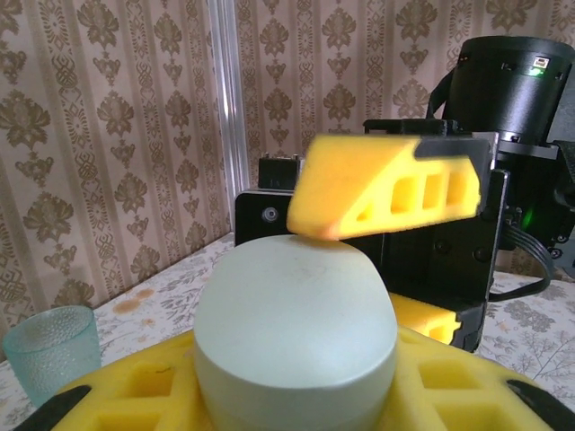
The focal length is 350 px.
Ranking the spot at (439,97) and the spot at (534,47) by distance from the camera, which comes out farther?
spot at (439,97)
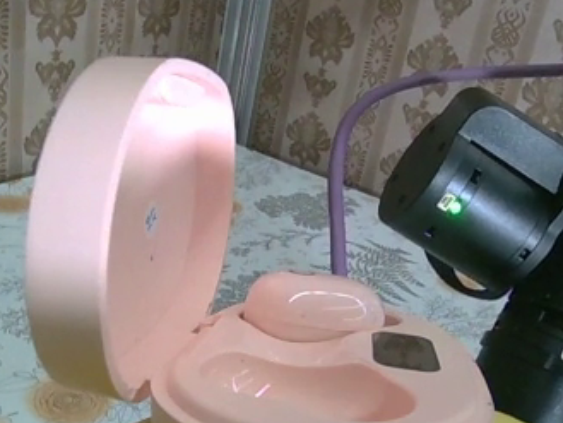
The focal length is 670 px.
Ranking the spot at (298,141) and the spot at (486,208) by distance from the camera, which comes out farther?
spot at (298,141)
